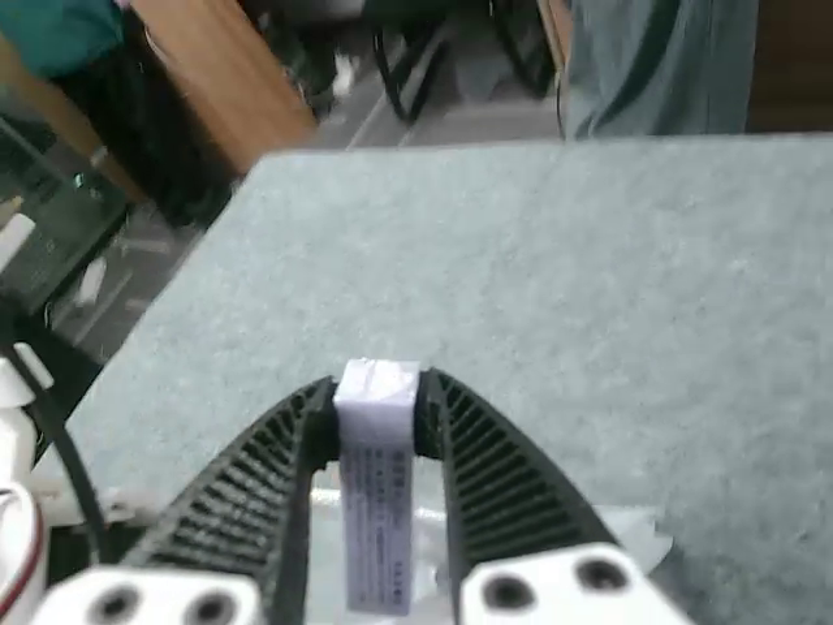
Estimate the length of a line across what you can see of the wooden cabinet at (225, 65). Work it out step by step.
Actual size ≈ 28.4 cm
Opposite edges: (183, 93), (264, 40)
Size in the image = √((264 − 183)² + (93 − 40)²) = 97 px
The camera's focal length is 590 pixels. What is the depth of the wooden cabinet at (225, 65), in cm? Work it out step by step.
Distance from the camera = focal length × actual size / size in the image = 590 × 28.4 / 97 = 172.7 cm
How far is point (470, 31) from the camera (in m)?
1.821
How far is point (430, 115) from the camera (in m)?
1.671
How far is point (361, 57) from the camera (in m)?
2.041
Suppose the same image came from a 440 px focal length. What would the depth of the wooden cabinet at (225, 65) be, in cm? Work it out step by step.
Distance from the camera = focal length × actual size / size in the image = 440 × 28.4 / 97 = 128.8 cm
